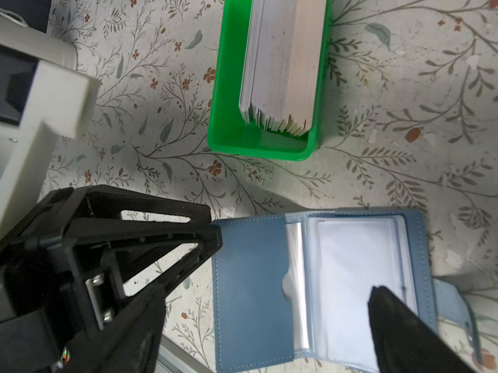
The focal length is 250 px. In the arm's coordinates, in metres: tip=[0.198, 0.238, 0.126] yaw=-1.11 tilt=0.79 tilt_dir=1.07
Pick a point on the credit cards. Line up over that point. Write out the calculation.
Credit cards: pixel (282, 61)
Spot straight below the gripper: (339, 248)
Error right in the picture ≈ -0.022 m
Error up in the picture ≈ 0.125 m
Picture right, in the arm's axes = (cos(yaw), sin(yaw)) = (cos(-1.11), sin(-1.11)) = (0.445, -0.896)
Picture up, in the arm's axes = (-sin(yaw), cos(yaw)) = (0.896, 0.445)
Move = error right · picture right + error up · picture up = -0.022 · (0.445, -0.896) + 0.125 · (0.896, 0.445) = (0.102, 0.075) m
New position = tip + move = (0.198, 0.238) + (0.102, 0.075) = (0.300, 0.313) m
Length of the move = √(0.102² + 0.075²) = 0.127 m
Lined up before the move (within 0.02 m)? 0.127 ≥ 0.02, so no
